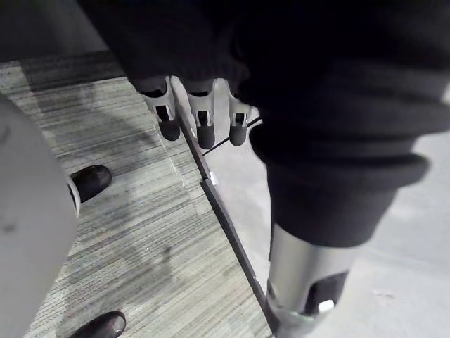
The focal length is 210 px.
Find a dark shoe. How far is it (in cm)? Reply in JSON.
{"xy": [93, 179], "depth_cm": 51.1}
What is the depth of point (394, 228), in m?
0.294
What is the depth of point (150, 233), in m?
0.597
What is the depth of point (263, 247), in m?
0.588
